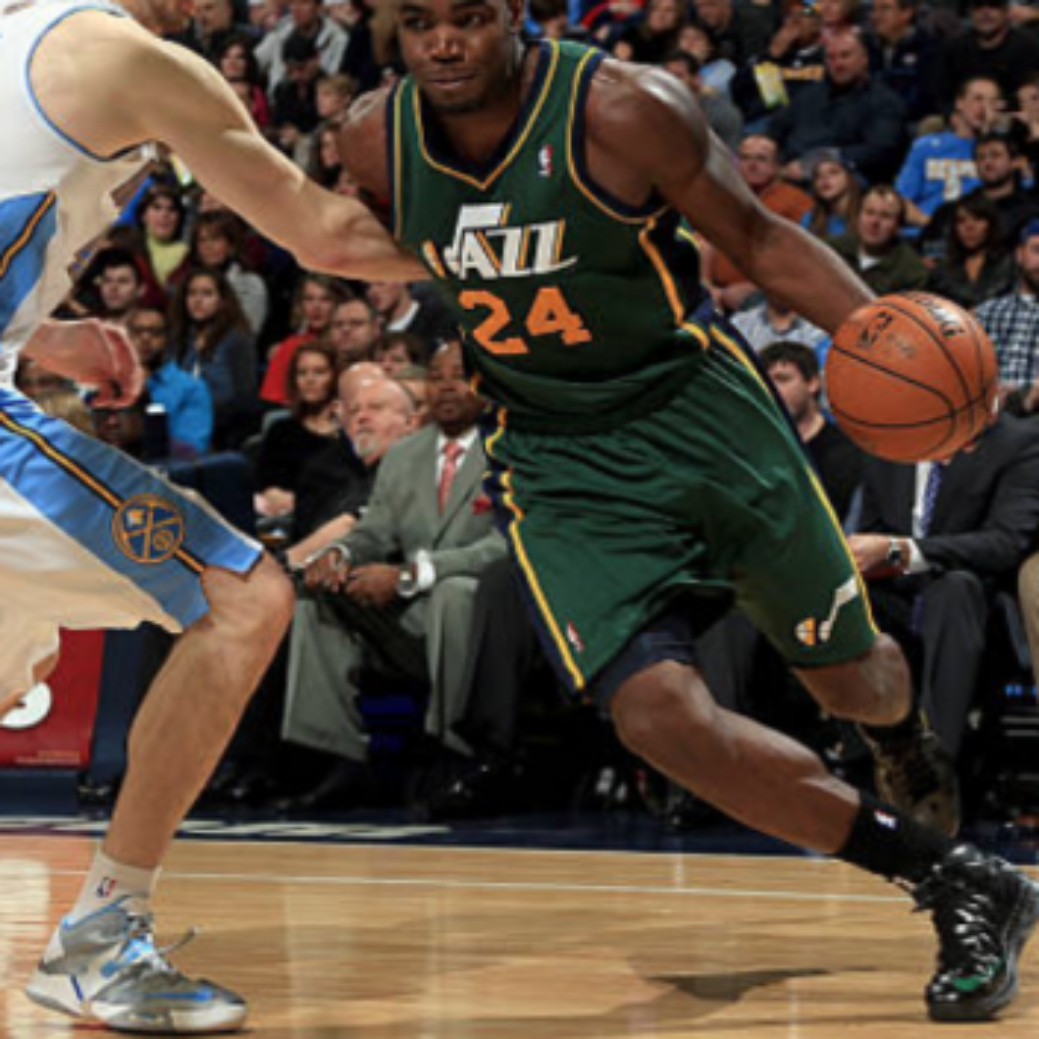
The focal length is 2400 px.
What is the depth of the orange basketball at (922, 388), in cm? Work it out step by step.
Edge pixels: (823, 377), (998, 377)
Physical size across the view ≈ 28.8 cm
Size in pixels = 998 - 823 = 175 px
Distance = focal length * physical size / size in pixels = 2400 * 28.8 / 175 = 395.0 cm
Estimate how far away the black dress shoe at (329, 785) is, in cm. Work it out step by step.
Edge pixels: (280, 801), (369, 786)
Physical size across the view ≈ 29.4 cm
Size in pixels = sqrt((369 - 280)^2 + (801 - 786)^2) = 90 px
Distance = focal length * physical size / size in pixels = 2400 * 29.4 / 90 = 784.0 cm
